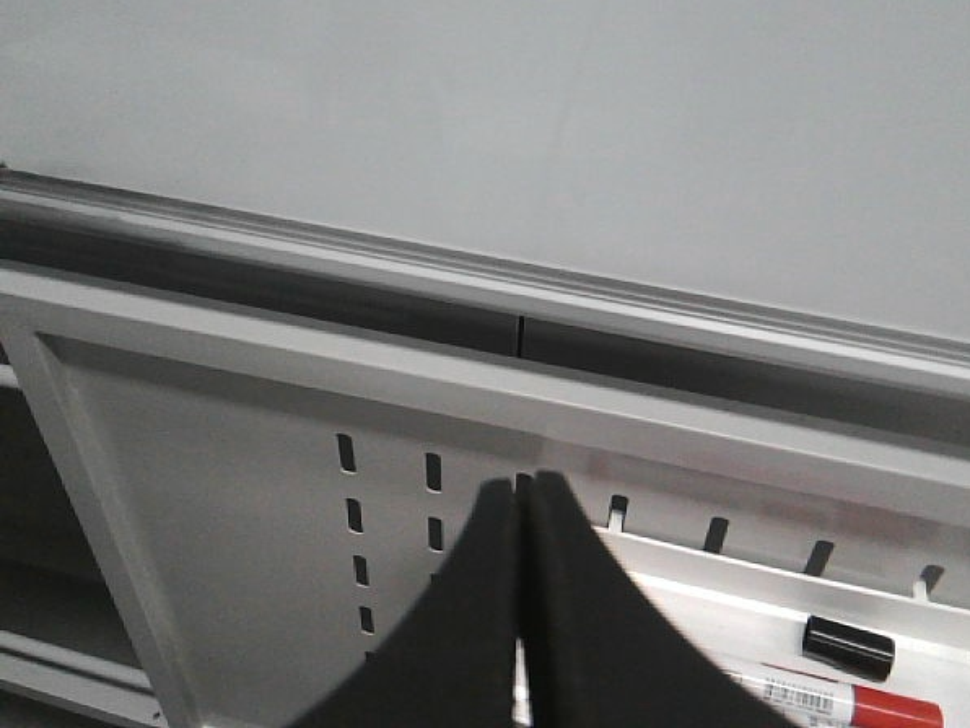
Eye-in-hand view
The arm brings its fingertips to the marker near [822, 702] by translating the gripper 112 millimeters right, 169 millimeters down and 132 millimeters forward.
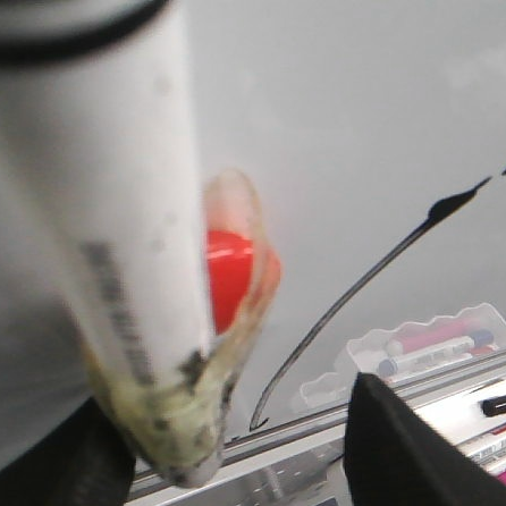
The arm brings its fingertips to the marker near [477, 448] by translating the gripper 196 millimeters right, 245 millimeters down and 279 millimeters forward.
